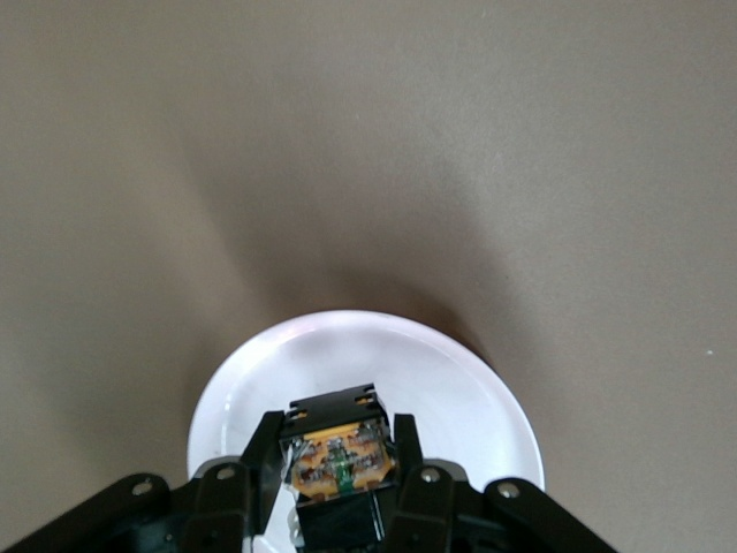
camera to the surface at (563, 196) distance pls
That's 208 millimeters.
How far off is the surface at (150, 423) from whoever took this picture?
258 millimeters, roughly.
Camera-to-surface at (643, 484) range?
Around 224 millimeters.
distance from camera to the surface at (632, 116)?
It's 199 millimeters away.
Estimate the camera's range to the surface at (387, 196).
Estimated at 219 millimeters.
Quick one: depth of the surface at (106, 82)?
Approximately 230 millimeters.
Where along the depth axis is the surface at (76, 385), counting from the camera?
About 261 millimeters.
